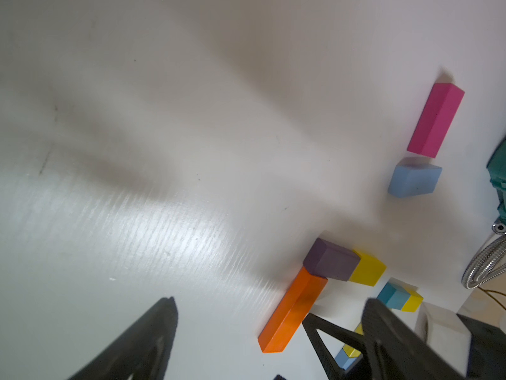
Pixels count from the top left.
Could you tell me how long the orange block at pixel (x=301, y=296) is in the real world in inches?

3.5 inches.

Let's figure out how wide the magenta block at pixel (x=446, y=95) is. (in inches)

1.1 inches.

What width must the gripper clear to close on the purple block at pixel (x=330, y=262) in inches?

1.3 inches.

